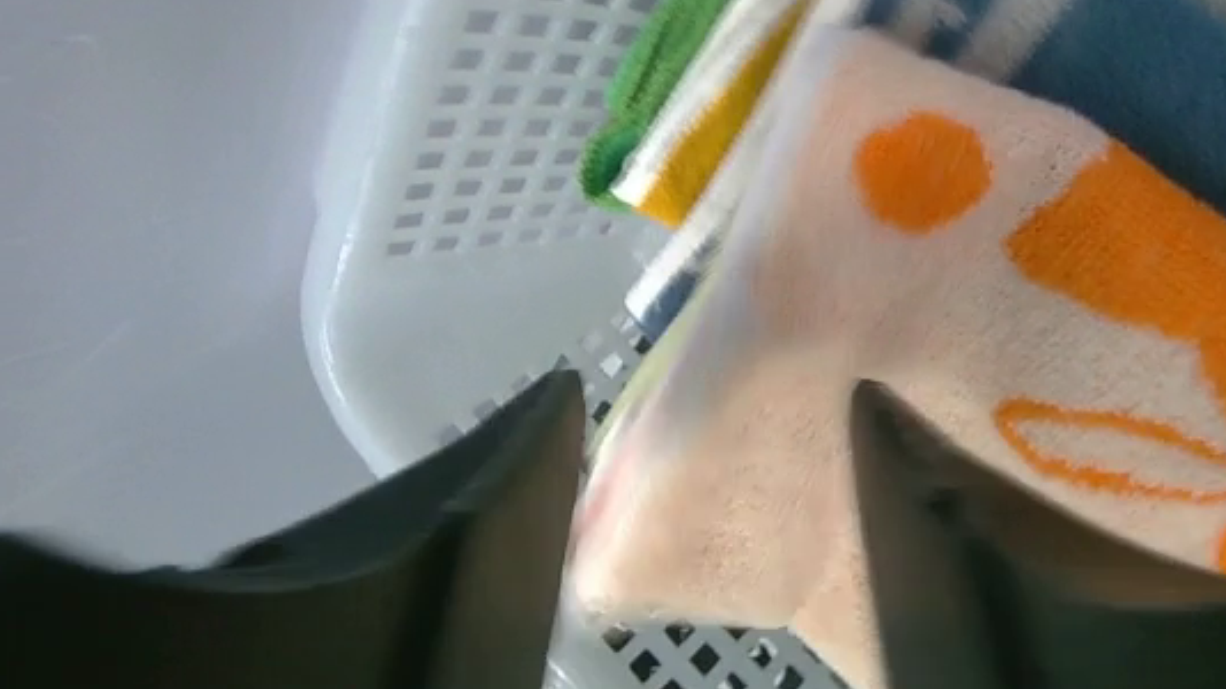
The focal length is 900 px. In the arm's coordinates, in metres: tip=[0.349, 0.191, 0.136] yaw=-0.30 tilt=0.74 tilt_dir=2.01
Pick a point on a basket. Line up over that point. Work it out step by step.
Basket: pixel (492, 28)
Spot straight below the gripper: (739, 387)
Error right in the image ≈ -0.085 m
Error up in the image ≈ 0.055 m
Image right, in the arm's axes = (cos(yaw), sin(yaw)) = (cos(-0.30), sin(-0.30)) = (0.955, -0.296)
Image up, in the arm's axes = (-sin(yaw), cos(yaw)) = (0.296, 0.955)
Move = error right × image right + error up × image up = -0.085 × (0.955, -0.296) + 0.055 × (0.296, 0.955) = (-0.065, 0.078) m
Target = tip + move = (0.349, 0.191) + (-0.065, 0.078) = (0.284, 0.269) m
Length of the move = √((-0.065)² + 0.078²) = 0.102 m
Lined up before the move (within 0.02 m)? 0.102 ≥ 0.02, so no
